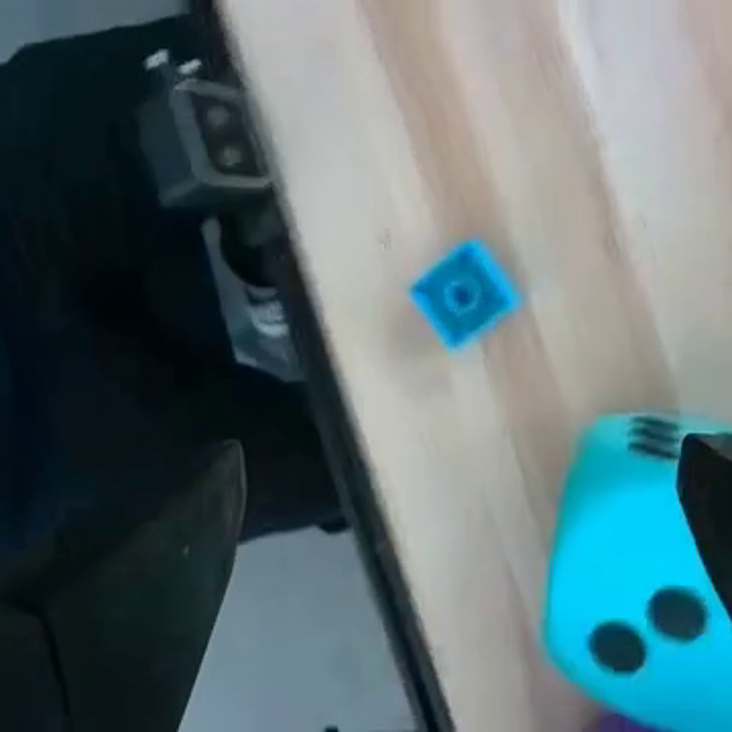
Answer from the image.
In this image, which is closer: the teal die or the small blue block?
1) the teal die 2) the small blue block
1

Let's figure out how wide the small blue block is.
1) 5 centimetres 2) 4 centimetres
2

